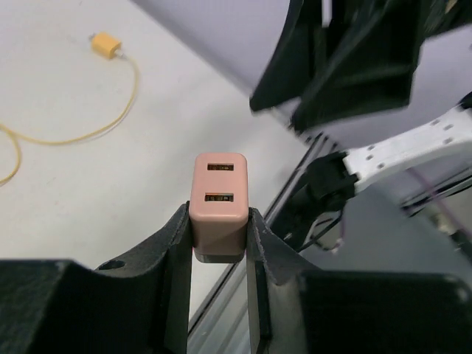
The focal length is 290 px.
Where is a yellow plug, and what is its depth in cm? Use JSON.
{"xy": [105, 44], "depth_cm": 58.7}
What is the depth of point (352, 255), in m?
0.583
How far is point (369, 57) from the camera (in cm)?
17.5
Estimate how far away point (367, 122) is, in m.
0.719
